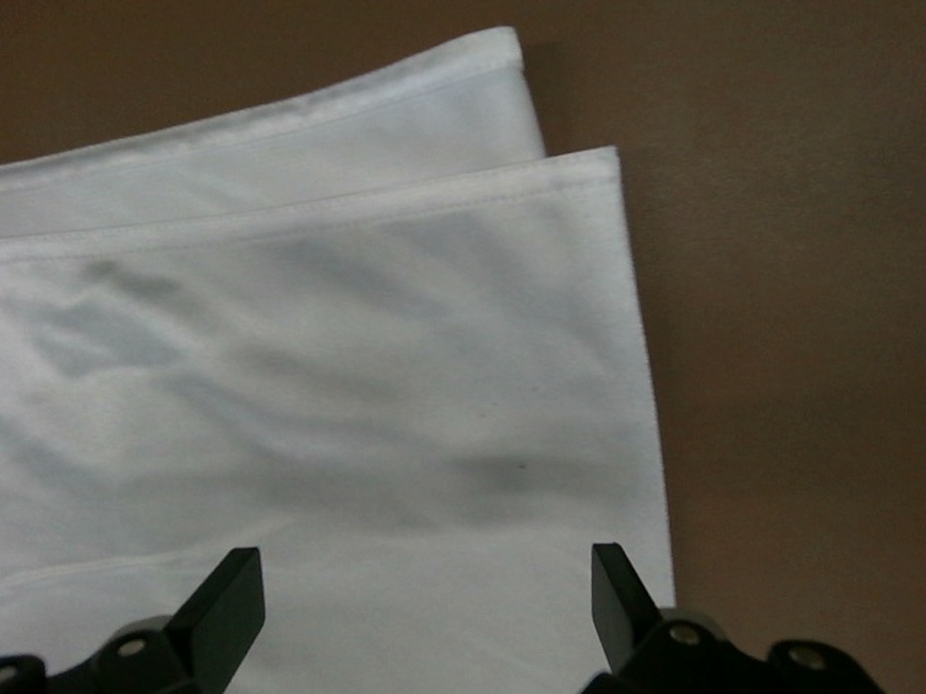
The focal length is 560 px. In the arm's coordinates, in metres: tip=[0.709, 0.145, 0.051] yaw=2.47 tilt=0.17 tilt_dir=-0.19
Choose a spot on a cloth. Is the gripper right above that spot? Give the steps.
Cloth: pixel (444, 112)
Going straight down, the gripper lands at: (457, 478)
Error right in the image ≈ -0.001 m
Error up in the image ≈ 0.132 m
Image right, in the arm's axes = (cos(yaw), sin(yaw)) = (cos(2.47), sin(2.47)) = (-0.783, 0.622)
Image up, in the arm's axes = (-sin(yaw), cos(yaw)) = (-0.622, -0.783)
Move = error right × image right + error up × image up = -0.001 × (-0.783, 0.622) + 0.132 × (-0.622, -0.783) = (-0.081, -0.104) m
Target = tip + move = (0.709, 0.145) + (-0.081, -0.104) = (0.628, 0.041) m
Length of the move = √((-0.081)² + (-0.104)²) = 0.132 m
Lined up (within 0.02 m)? 0.132 ≥ 0.02, so no
